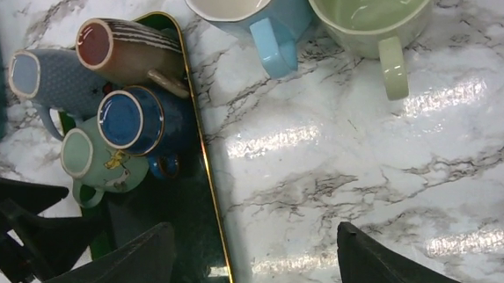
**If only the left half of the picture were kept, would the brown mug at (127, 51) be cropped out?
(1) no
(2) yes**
(1) no

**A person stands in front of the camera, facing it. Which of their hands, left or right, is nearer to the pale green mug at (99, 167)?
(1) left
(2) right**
(2) right

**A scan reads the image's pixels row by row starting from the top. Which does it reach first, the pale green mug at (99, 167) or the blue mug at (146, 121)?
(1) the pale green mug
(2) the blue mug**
(2) the blue mug

